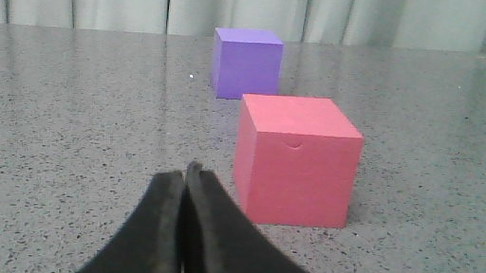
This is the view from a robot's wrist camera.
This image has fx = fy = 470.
Adding atmospheric haze in post, where far objects fade toward gray, which of the pink-red cube at x=299, y=146 or the purple cube at x=246, y=58 would fade more toward gray?
A) the pink-red cube B) the purple cube
B
With y measured upward from the image's bottom edge, which of the purple cube at x=246, y=58 or the pink-red cube at x=299, y=146 comes first when sorting by y descending?
A) the purple cube B) the pink-red cube
A
